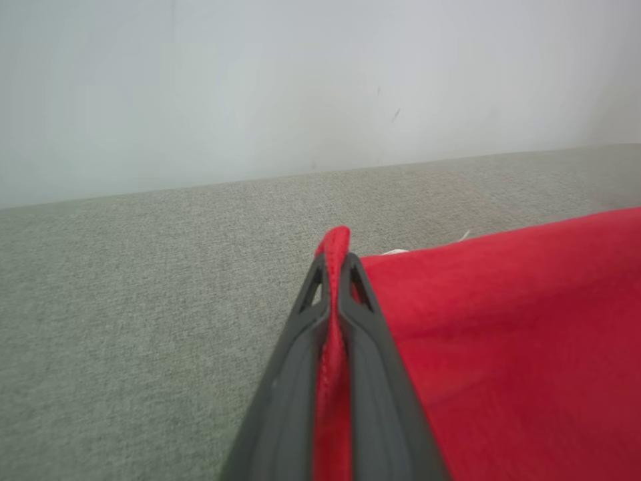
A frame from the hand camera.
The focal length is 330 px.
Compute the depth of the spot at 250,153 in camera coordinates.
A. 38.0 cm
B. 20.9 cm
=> A
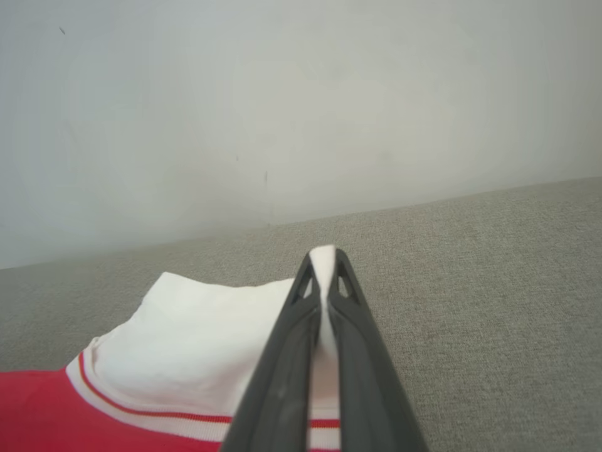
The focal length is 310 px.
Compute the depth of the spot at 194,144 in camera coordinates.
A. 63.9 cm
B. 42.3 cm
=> B
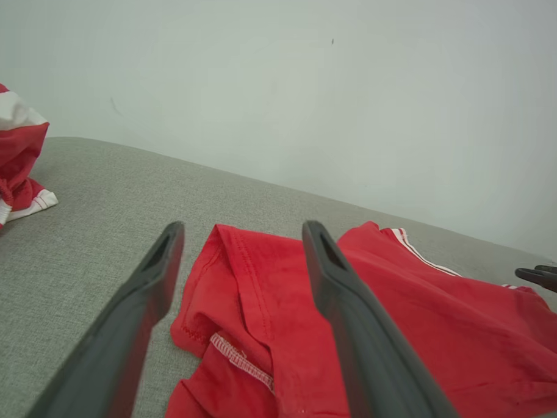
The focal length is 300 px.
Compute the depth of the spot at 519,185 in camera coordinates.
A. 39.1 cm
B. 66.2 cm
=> B
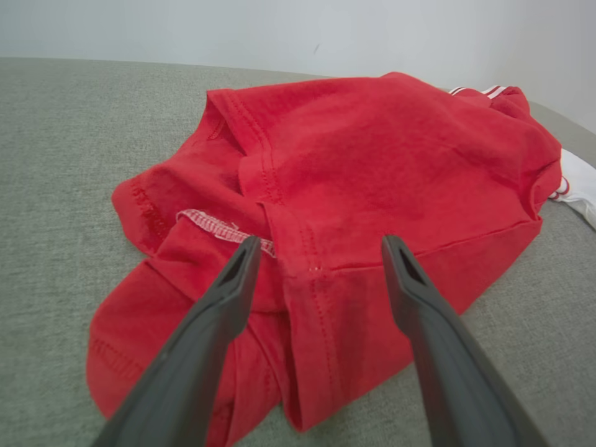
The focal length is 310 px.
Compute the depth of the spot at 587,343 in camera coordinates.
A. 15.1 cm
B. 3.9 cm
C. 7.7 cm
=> A
